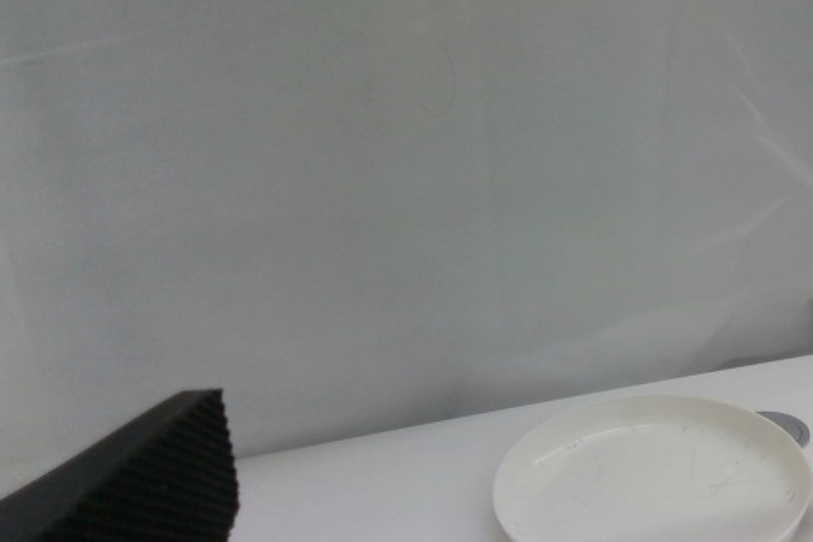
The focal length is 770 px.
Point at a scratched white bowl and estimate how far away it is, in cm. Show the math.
Location: (647, 467)
Edge pixels: (499, 469), (808, 469)
Size in the image = 808 - 499 = 309 px
Real size ~ 18.8 cm
Depth = focal length * real size / size in the image = 770 * 18.8 / 309 = 46.8 cm
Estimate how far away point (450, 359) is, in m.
0.62
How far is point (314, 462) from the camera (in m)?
0.57
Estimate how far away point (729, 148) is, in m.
0.63
